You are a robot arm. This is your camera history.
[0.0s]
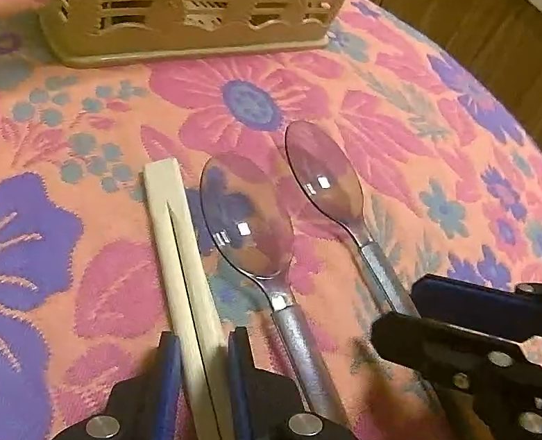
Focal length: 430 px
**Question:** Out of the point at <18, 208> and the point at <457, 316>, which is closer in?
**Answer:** point at <18, 208>

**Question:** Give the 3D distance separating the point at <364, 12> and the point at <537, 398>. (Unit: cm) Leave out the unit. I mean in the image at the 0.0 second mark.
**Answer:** 36.6

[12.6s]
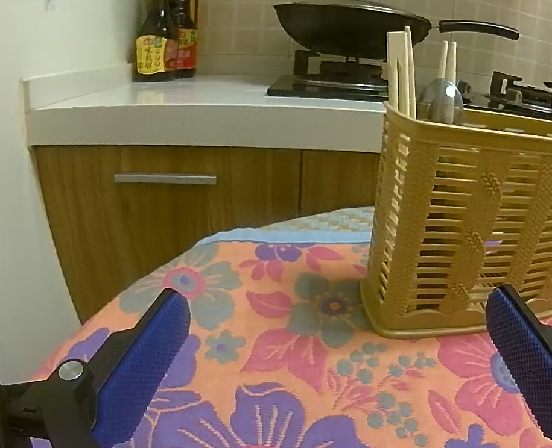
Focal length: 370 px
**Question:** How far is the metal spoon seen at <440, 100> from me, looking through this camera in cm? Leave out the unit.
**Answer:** 22.1

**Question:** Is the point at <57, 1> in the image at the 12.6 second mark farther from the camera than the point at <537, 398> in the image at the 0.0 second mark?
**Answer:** yes

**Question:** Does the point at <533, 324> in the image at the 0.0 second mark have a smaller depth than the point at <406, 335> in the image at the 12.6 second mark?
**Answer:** yes

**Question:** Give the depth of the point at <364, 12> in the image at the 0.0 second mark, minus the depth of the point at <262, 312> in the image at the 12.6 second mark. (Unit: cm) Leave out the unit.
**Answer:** 10.5

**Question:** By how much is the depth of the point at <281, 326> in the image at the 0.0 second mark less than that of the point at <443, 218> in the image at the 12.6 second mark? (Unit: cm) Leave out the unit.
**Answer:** 4.9

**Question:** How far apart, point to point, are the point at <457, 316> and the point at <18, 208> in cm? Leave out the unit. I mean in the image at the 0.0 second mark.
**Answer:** 17.6

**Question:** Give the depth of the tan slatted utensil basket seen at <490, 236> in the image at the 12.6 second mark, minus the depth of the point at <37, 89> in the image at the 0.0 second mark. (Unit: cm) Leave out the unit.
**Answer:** 3.0

